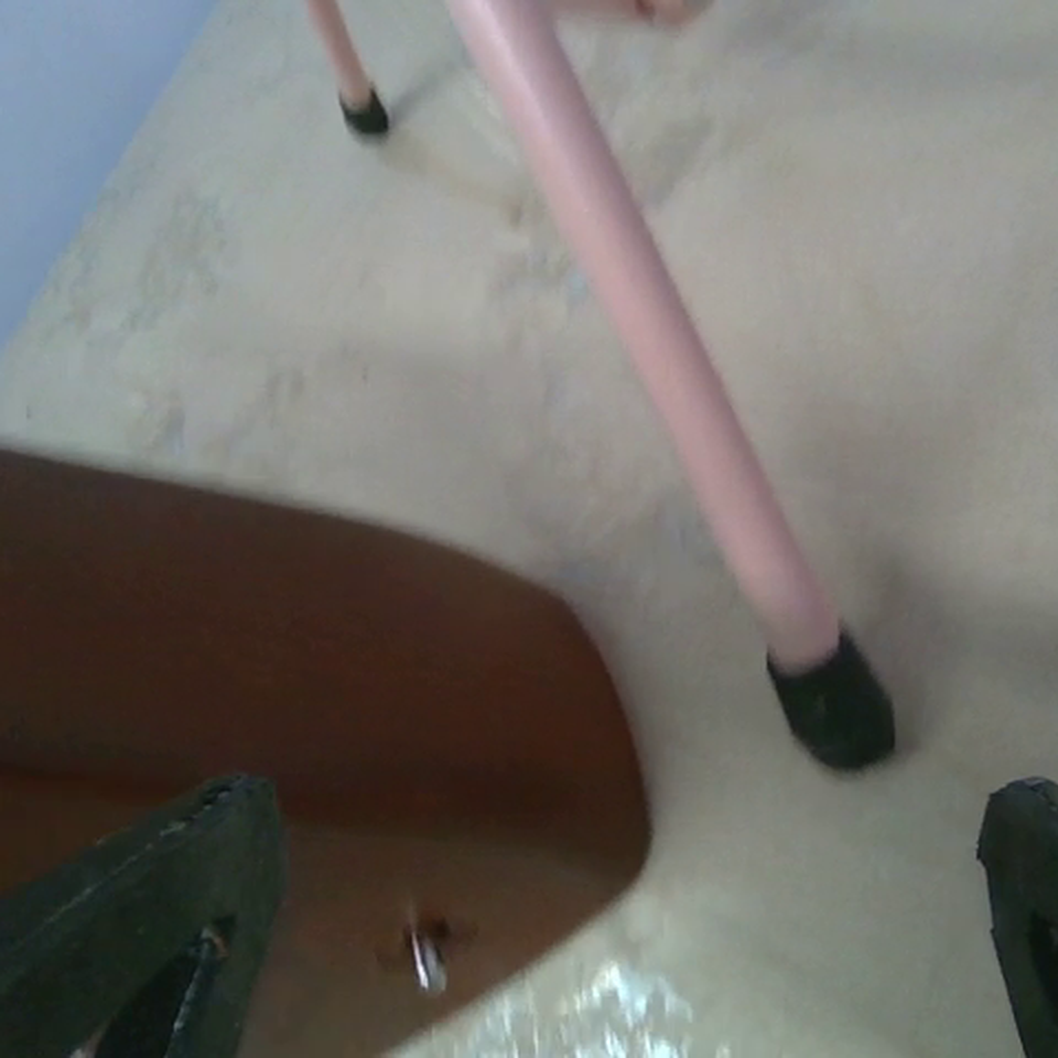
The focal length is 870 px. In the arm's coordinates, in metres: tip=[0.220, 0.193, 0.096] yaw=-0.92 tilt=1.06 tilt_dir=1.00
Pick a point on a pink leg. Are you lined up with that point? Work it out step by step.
Pink leg: pixel (510, 38)
Spot straight below the gripper: (873, 899)
Error right in the picture ≈ -0.002 m
Error up in the picture ≈ 0.102 m
Picture right, in the arm's axes = (cos(yaw), sin(yaw)) = (cos(-0.92), sin(-0.92)) = (0.606, -0.796)
Picture up, in the arm's axes = (-sin(yaw), cos(yaw)) = (0.796, 0.606)
Move = error right · picture right + error up · picture up = -0.002 · (0.606, -0.796) + 0.102 · (0.796, 0.606) = (0.080, 0.063) m
New position = tip + move = (0.220, 0.193) + (0.080, 0.063) = (0.300, 0.256) m
Length of the move = √(0.080² + 0.063²) = 0.102 m
Lined up (within 0.02 m)? 0.102 ≥ 0.02, so no
